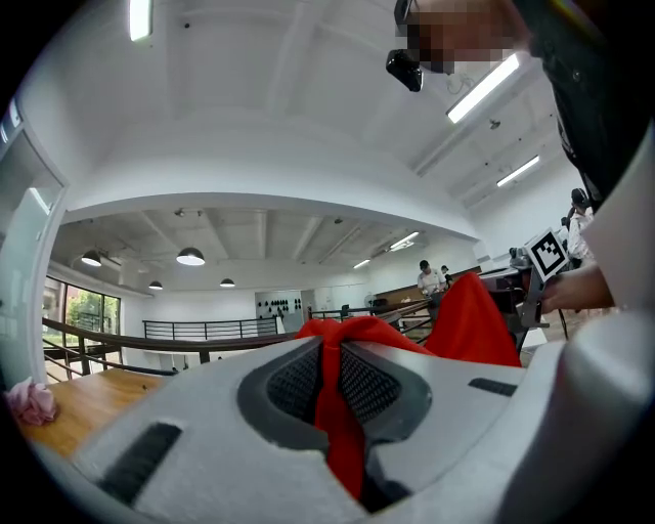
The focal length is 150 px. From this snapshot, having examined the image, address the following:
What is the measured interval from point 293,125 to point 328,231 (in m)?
3.57

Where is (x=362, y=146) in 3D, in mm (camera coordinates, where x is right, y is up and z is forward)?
(630, 2053, 2338)

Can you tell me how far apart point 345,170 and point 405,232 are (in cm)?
444.5

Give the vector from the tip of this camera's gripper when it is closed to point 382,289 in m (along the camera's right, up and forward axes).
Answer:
(2.455, -1.188, 6.535)

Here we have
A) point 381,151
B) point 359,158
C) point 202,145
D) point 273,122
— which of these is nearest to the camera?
point 202,145

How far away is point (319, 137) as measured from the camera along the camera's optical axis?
6.587 feet

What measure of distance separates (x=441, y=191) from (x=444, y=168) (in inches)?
25.54

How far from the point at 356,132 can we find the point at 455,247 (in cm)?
473.7

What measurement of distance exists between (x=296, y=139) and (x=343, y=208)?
1.26 meters

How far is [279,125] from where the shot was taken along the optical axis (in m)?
1.78

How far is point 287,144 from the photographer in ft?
5.53

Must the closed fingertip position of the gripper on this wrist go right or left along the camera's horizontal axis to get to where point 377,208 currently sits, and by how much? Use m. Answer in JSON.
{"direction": "right", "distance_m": 0.625}

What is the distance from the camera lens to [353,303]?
6.87m

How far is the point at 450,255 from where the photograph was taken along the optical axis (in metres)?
4.43

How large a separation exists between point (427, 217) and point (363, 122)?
1.91 m

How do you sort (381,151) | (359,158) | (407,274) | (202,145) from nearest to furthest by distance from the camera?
1. (202,145)
2. (359,158)
3. (381,151)
4. (407,274)

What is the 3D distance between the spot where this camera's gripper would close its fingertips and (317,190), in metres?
1.68

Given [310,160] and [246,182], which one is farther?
[310,160]

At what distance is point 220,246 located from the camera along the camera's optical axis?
468.0 cm

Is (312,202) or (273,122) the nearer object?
(312,202)

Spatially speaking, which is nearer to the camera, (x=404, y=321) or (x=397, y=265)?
(x=404, y=321)

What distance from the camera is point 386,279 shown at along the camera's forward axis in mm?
6522

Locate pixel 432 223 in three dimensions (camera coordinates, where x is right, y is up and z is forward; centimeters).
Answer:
(183.7, 66.7, 235.2)

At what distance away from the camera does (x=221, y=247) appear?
4.73 metres

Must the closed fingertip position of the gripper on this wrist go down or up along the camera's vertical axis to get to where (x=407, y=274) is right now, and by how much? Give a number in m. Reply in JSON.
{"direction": "down", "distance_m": 0.475}

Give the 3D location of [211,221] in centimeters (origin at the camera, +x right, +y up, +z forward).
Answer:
(-313.9, 108.5, 351.5)

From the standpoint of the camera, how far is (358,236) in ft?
18.39
